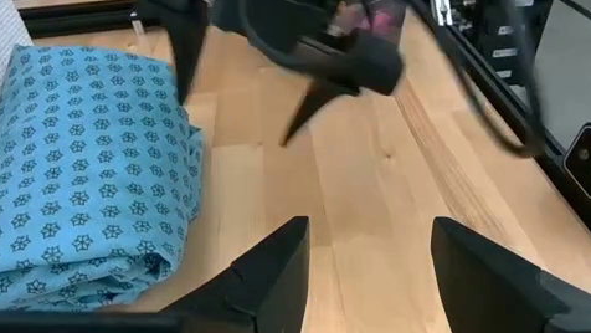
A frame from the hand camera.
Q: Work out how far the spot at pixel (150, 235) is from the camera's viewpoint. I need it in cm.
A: 29.1 cm
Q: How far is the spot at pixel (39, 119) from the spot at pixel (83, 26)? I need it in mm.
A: 490 mm
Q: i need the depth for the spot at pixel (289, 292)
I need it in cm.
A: 8.0 cm
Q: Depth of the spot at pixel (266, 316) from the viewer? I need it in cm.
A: 6.3 cm
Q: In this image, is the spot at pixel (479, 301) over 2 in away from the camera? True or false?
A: True
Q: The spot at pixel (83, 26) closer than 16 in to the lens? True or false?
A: False
